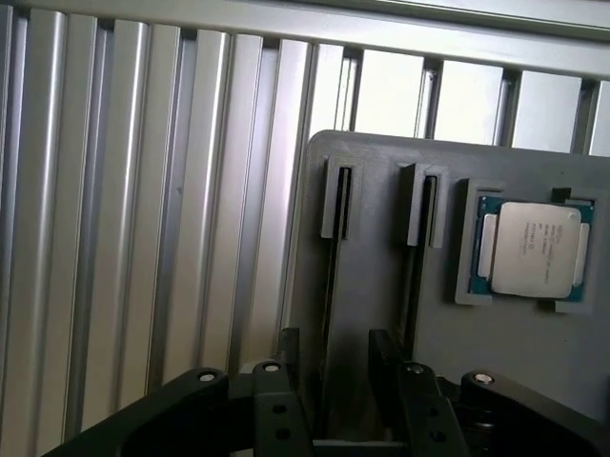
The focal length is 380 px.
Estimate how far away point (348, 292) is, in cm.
18.1
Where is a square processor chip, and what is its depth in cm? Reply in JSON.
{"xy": [530, 247], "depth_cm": 16.7}
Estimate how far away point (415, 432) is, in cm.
7.6
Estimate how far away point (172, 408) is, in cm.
8.7
